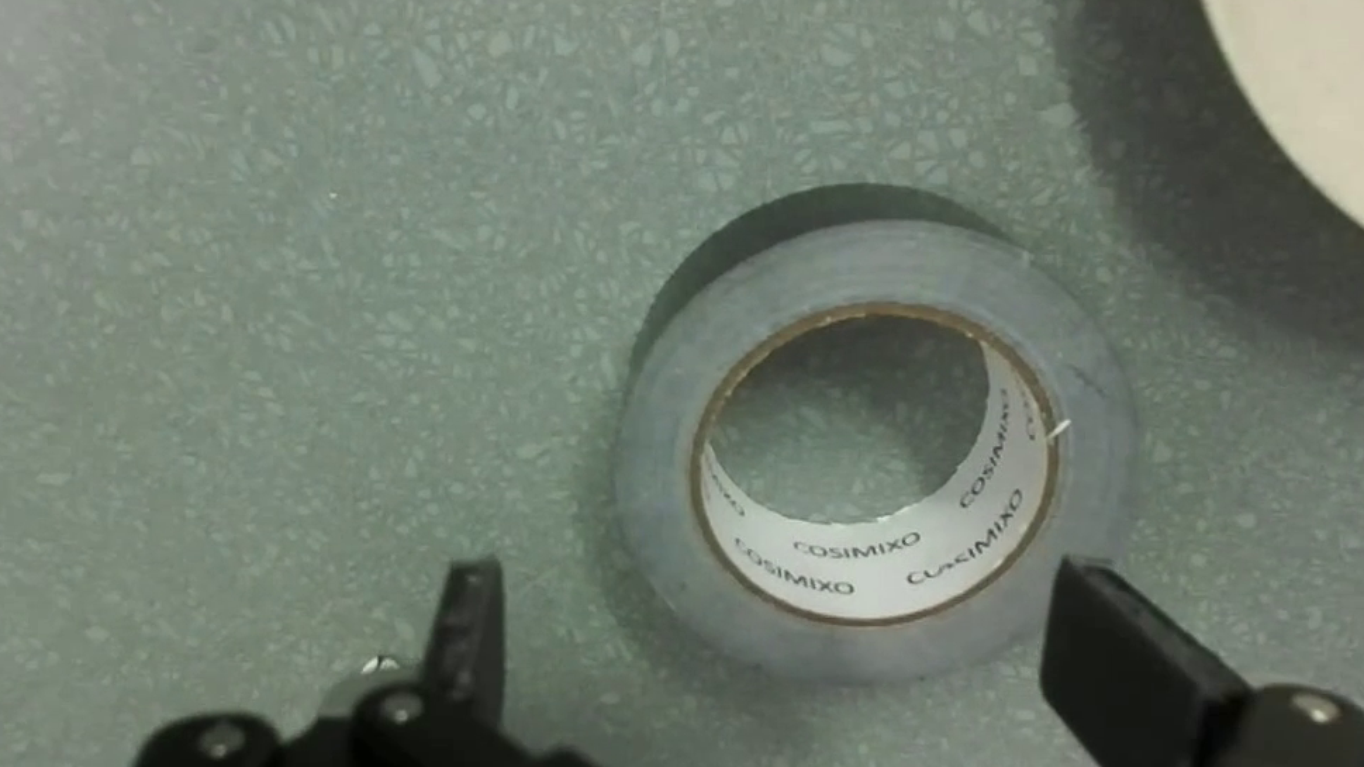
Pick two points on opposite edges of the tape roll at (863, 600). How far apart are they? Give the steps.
Real span ≈ 11.4 cm
Edges: (621, 419), (1134, 449)
Span in pixels = √((1134 − 621)² + (449 − 419)²) = 514 px
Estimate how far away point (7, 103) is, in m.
0.280
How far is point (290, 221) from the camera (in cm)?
28.5
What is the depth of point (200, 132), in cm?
27.7
